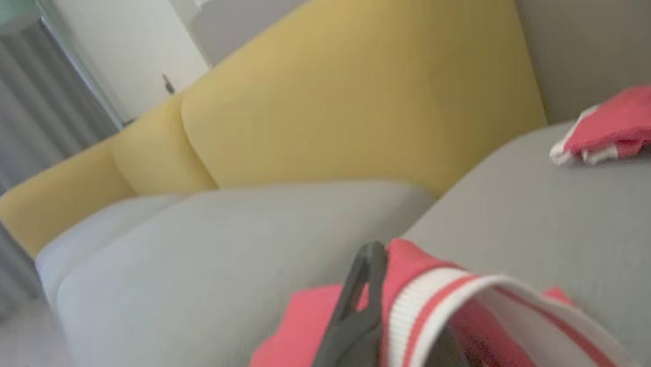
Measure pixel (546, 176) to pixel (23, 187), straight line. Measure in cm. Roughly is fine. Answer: 269 cm
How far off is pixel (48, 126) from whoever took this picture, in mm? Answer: 3192 mm
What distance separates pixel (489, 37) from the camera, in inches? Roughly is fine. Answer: 28 in
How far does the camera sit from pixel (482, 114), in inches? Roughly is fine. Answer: 27 in
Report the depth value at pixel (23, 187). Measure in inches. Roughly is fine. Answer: 95 in
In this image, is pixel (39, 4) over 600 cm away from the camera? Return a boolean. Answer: False
